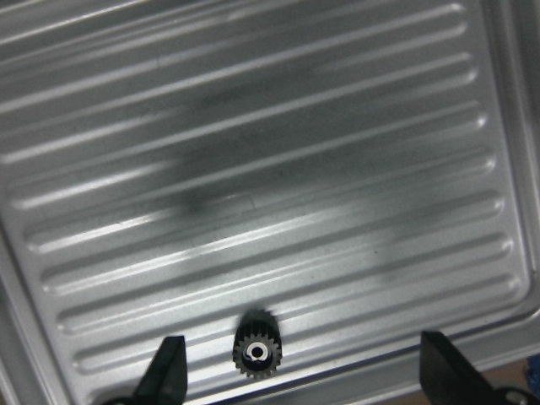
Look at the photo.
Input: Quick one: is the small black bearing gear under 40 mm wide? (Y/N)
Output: Y
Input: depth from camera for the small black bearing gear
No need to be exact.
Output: 168 mm
